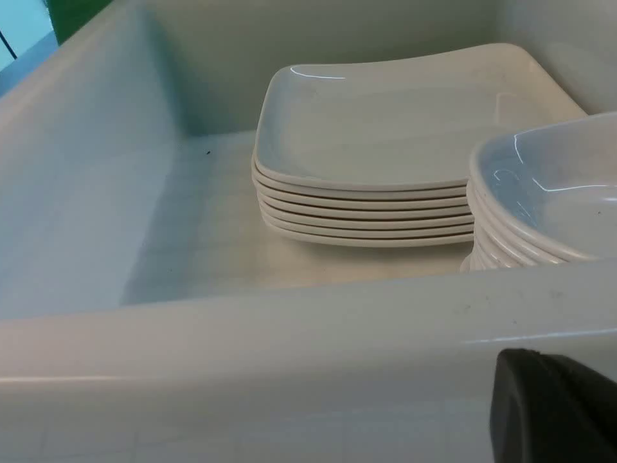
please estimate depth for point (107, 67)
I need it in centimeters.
Somewhere near 43.6 centimeters.
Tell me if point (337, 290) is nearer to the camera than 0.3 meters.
Yes
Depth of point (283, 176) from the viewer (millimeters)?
367 millimeters or so.
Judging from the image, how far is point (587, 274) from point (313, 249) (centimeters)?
Around 27.4 centimeters.
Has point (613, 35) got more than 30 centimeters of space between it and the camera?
Yes
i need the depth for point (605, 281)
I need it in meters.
0.148 meters or so.
